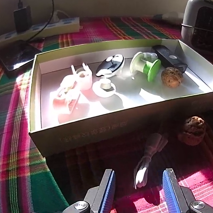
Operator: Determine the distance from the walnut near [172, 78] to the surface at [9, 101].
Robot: That's roughly 8.7 inches.
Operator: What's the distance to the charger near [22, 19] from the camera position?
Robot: 13.5 inches, roughly.
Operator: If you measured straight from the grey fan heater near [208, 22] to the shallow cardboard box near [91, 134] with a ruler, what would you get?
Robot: The distance is about 12.3 inches.
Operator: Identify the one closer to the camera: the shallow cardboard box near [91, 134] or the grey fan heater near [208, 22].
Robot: The shallow cardboard box, it seems.
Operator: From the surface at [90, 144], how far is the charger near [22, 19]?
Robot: They're about 15.3 inches apart.
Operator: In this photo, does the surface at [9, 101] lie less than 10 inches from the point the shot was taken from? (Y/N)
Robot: Y.
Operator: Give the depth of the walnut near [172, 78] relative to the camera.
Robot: 7.7 inches or so.
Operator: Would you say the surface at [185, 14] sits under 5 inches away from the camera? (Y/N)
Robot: N.
